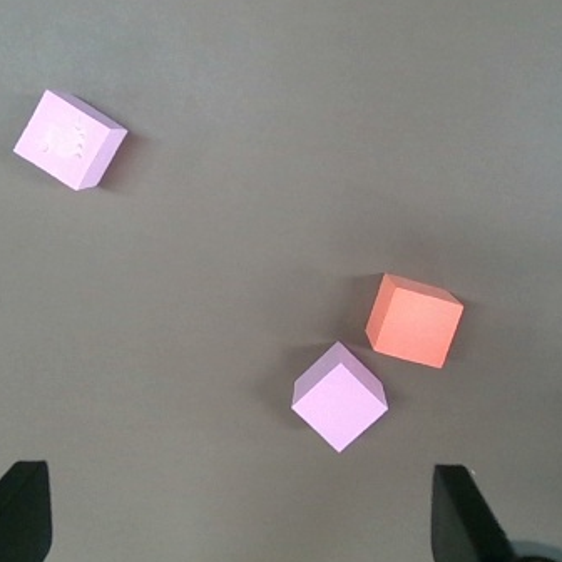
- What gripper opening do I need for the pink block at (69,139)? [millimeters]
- Around 72 millimeters across.
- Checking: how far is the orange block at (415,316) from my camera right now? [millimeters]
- About 555 millimeters.
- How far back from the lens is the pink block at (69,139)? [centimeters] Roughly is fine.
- About 54 centimeters from the camera.
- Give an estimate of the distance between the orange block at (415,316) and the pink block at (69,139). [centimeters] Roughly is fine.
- Close to 33 centimeters.
